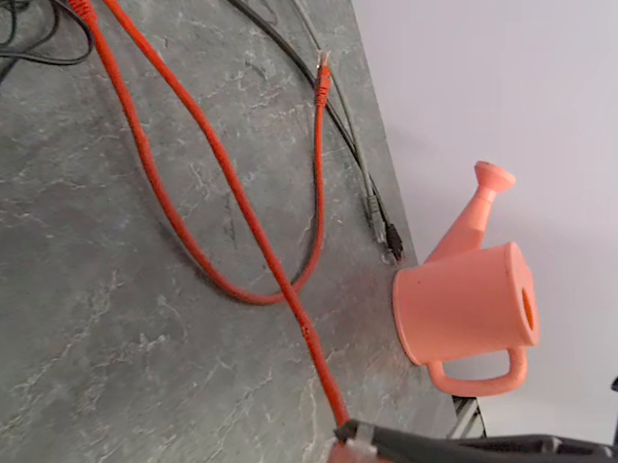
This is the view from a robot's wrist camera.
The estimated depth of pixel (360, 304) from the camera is 53.4 cm.
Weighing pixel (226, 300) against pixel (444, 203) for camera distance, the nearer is pixel (226, 300).
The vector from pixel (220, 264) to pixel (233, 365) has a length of 5.7 cm.
